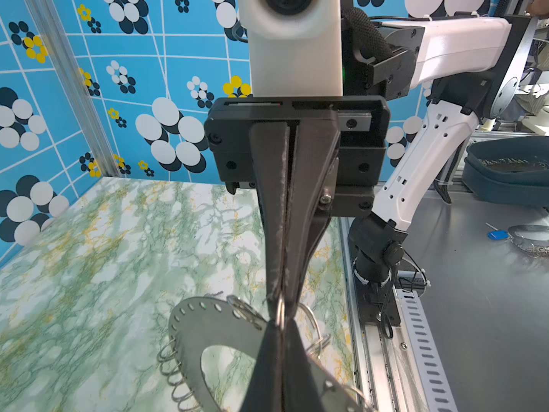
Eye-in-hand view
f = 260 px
Based on this photo, what's the distance between pixel 426,405 and pixel 89,385, in inches? -> 19.1 inches
please estimate depth for pixel 122,108
(in inches) -> 28.4 inches
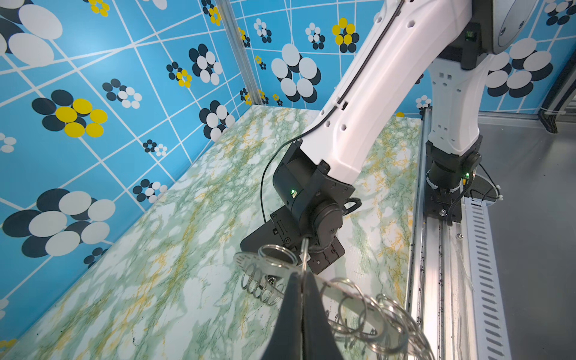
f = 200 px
Based on this photo, what's the distance between pixel 315,288 and pixel 329,60, in inches? -> 30.9 inches
please estimate depth for pixel 305,201
(in inches) -> 8.7 inches
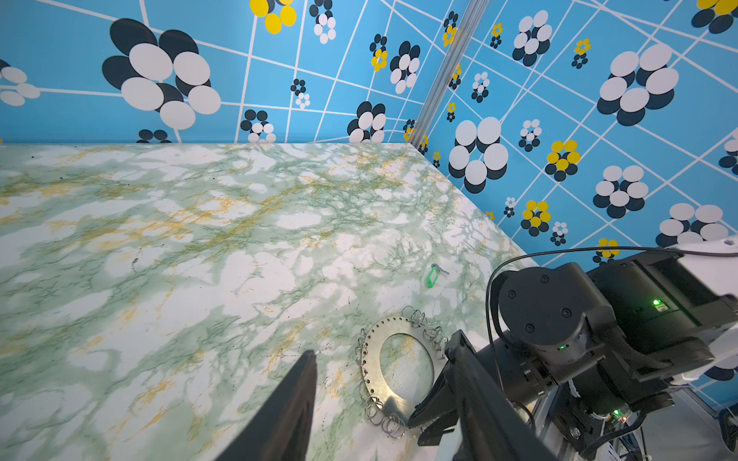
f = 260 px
Based on this photo, what's the distance between pixel 311,247 and pixel 182,386, in inches? -> 9.3 inches
please estimate depth for pixel 182,386
(in inches) -> 10.5 inches
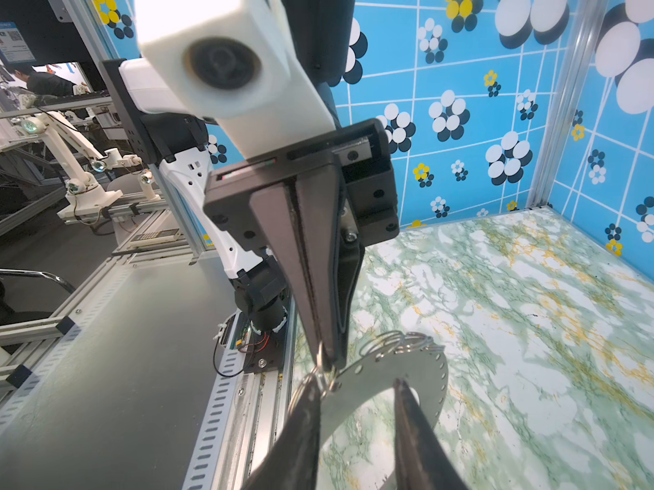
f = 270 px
Based on this photo, what's the distance between pixel 427,181 and pixel 164,252, in inches? -> 30.8 inches
please estimate depth for pixel 568,114
(in inches) -> 25.3 inches
